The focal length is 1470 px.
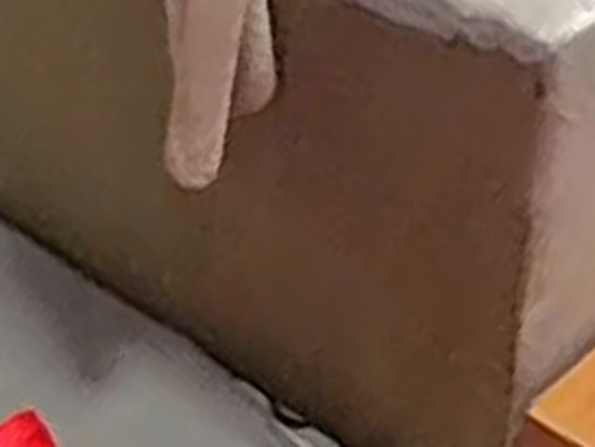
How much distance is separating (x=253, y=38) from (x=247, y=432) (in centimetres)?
37.3

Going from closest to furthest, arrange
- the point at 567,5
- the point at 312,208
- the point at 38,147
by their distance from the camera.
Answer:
1. the point at 567,5
2. the point at 312,208
3. the point at 38,147

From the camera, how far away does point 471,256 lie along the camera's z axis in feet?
4.084

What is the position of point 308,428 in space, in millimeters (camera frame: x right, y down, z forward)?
(10, 193, 1401)

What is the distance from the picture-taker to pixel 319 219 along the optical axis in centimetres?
133.3

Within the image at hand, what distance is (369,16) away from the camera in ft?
3.811

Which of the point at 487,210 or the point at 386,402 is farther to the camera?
the point at 386,402

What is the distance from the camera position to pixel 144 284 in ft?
5.076

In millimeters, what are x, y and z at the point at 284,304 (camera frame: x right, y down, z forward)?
(-13, 77, 1423)

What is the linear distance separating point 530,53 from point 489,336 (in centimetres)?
30.7

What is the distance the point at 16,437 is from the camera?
1.275 m

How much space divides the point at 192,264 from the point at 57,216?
0.764 ft

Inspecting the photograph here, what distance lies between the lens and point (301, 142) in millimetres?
1293

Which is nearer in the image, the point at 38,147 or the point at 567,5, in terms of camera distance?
the point at 567,5

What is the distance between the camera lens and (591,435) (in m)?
1.198

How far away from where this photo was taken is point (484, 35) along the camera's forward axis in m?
1.089

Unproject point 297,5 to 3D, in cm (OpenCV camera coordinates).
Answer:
(0.0, -18.0, 120.8)

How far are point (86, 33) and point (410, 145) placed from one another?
426 millimetres

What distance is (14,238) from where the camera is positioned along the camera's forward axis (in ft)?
5.444

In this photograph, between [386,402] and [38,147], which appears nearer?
[386,402]

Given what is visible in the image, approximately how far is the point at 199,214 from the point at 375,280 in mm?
200

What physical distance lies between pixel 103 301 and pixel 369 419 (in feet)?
1.045

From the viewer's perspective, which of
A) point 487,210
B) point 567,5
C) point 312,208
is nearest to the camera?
point 567,5
